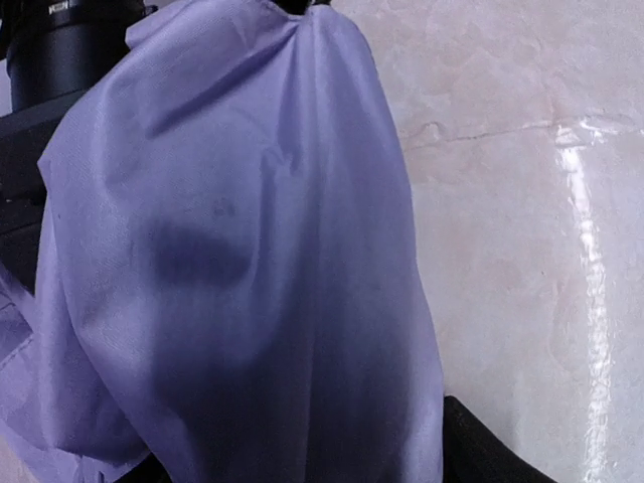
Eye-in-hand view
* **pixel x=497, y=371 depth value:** 9.1 centimeters.
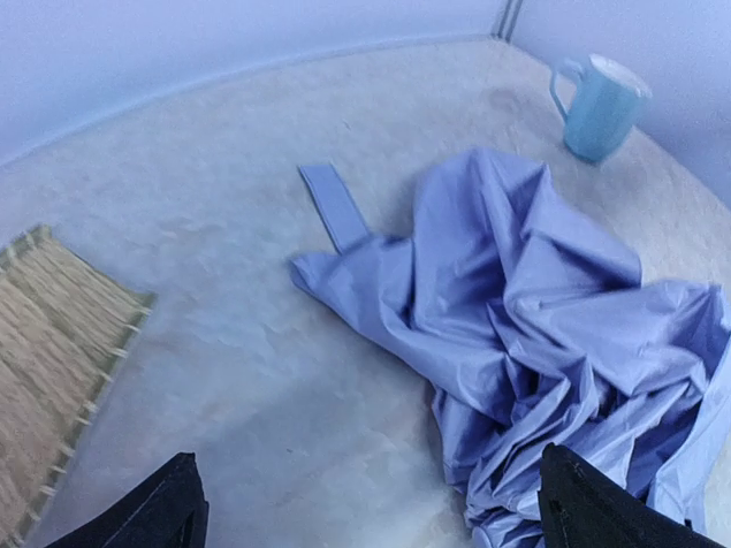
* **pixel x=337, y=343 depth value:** 24.2 centimeters.
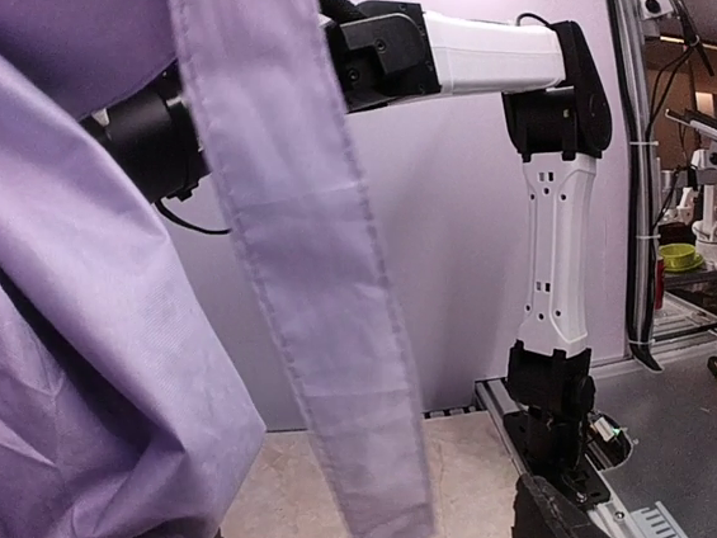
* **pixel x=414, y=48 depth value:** 21.9 centimeters.
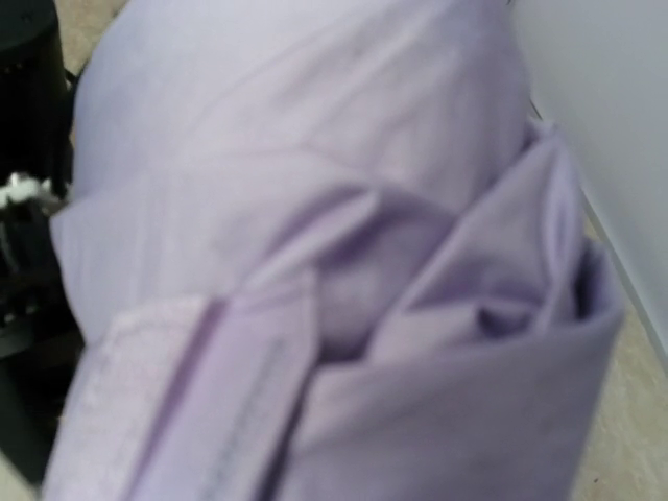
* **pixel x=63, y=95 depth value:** 20.0 centimeters.
